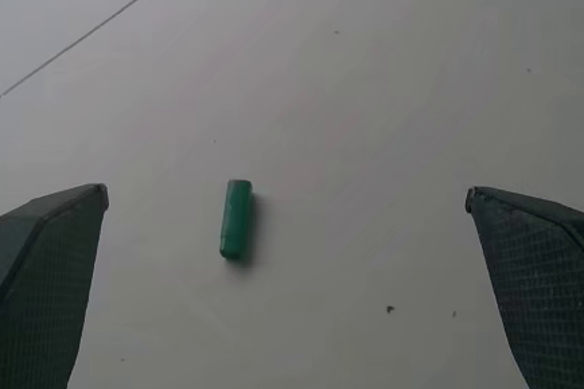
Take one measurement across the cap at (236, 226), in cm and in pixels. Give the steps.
True span ≈ 3.2 cm
Opposite edges: (232, 260), (242, 180)
Apparent span = √((242 - 232)² + (260 - 180)²) = 81 px
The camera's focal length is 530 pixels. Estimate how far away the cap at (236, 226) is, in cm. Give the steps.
Distance from the camera = focal length · true span / apparent span = 530 · 3.2 / 81 = 20.9 cm
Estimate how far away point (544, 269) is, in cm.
7.9
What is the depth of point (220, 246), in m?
0.20
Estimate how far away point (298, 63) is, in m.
0.25
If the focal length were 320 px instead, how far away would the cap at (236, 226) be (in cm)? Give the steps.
Distance from the camera = focal length · true span / apparent span = 320 · 3.2 / 81 = 12.6 cm
